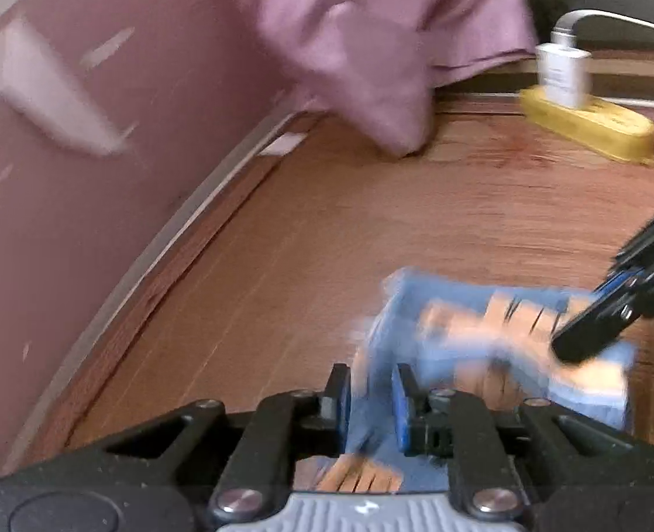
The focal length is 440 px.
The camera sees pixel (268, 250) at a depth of 40 centimeters.
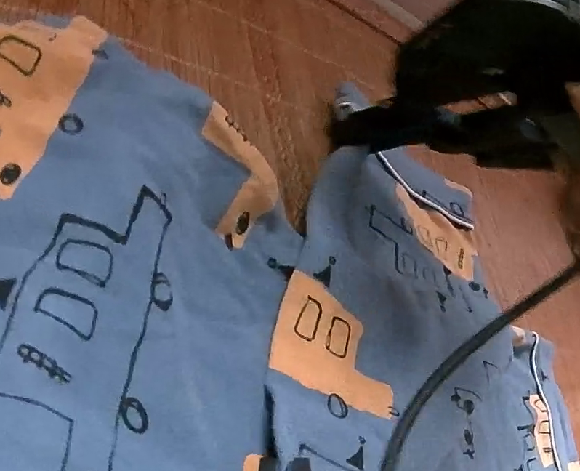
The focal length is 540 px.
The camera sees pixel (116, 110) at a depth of 18 centimeters.
